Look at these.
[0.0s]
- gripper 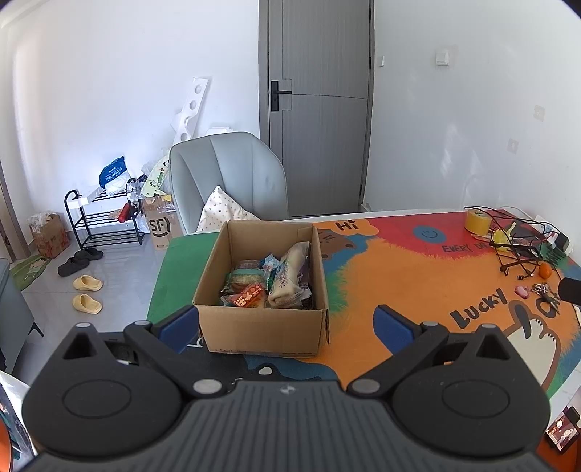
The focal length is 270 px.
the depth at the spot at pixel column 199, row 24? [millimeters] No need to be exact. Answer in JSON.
{"estimate_mm": 1338}
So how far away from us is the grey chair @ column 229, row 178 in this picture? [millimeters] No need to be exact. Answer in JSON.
{"estimate_mm": 1006}
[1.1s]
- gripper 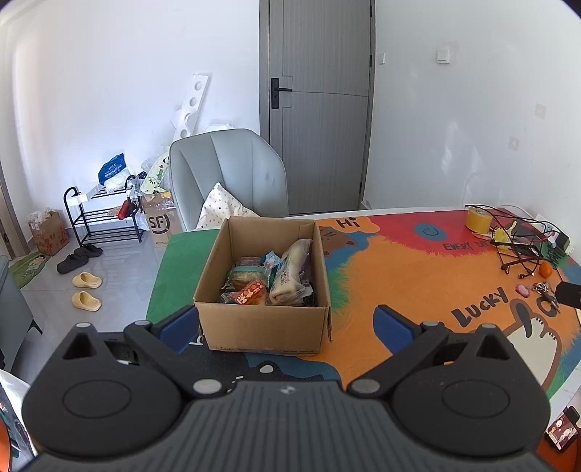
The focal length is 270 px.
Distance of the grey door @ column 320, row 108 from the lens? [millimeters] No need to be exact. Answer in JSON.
{"estimate_mm": 1829}
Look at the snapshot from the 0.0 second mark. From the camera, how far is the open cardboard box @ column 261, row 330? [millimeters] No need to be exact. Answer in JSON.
{"estimate_mm": 301}
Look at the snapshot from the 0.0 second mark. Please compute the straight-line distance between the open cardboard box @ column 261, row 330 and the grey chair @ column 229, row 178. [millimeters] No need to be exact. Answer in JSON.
{"estimate_mm": 811}
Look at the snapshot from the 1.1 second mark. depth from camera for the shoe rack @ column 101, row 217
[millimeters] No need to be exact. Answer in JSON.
{"estimate_mm": 1878}
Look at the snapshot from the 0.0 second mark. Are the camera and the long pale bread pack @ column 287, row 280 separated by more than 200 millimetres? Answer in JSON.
{"estimate": true}
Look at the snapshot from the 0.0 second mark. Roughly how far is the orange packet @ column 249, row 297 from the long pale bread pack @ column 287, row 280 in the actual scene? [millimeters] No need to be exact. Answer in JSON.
{"estimate_mm": 57}
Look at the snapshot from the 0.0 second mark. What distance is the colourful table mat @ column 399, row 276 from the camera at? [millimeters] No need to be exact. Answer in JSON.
{"estimate_mm": 490}
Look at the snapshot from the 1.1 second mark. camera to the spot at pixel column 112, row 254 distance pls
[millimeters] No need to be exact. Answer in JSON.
{"estimate_mm": 1769}
